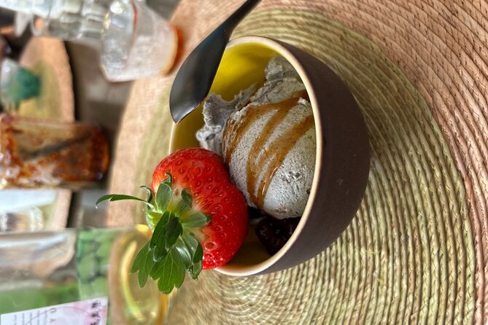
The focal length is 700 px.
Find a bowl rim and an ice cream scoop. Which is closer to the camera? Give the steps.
Bowl rim: pixel (318, 154), depth ≈ 26.3 cm
Ice cream scoop: pixel (267, 141), depth ≈ 29.7 cm
Depths: 26.3 < 29.7
Closer: bowl rim
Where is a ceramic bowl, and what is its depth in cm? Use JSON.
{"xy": [330, 150], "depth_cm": 26.5}
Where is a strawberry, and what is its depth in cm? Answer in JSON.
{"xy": [189, 218], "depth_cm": 28.1}
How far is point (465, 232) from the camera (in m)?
0.283
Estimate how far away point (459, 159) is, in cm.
28.5
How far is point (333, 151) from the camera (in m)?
0.266
